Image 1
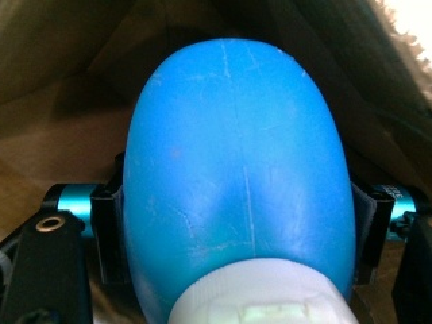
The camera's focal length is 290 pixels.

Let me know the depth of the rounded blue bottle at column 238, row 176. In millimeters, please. approx. 68mm
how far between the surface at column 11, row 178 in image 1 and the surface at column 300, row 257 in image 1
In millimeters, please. approx. 83mm
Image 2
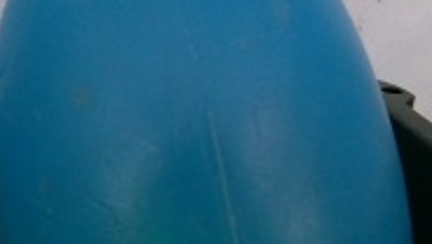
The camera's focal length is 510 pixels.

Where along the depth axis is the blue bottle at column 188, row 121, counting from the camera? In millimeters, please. approx. 69mm
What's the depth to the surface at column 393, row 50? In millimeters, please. approx. 245mm
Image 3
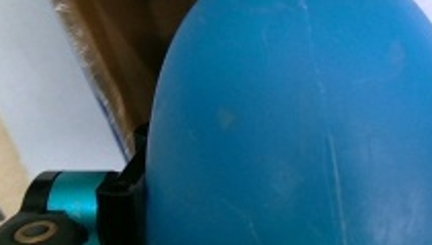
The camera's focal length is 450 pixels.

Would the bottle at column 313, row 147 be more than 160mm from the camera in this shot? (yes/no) no
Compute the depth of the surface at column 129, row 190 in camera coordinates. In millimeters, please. approx. 82mm
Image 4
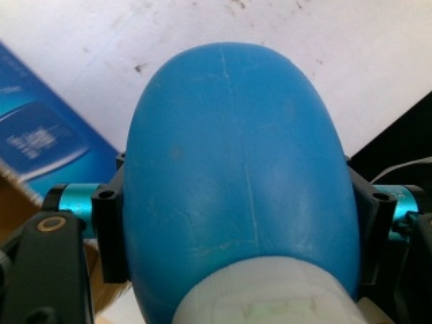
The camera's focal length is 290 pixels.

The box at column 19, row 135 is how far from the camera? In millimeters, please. approx. 212mm
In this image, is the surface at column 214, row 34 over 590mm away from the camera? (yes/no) no
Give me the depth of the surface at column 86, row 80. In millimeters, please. approx. 318mm
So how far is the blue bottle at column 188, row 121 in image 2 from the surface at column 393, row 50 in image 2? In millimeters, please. approx. 197mm
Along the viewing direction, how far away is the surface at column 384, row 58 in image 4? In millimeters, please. approx. 341mm
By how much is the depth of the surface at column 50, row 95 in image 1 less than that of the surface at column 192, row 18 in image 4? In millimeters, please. 174mm
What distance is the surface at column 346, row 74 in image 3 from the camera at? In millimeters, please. approx. 72mm
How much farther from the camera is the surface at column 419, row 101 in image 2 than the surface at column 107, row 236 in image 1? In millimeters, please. 183mm
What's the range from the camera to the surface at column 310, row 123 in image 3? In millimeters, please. approx. 70mm
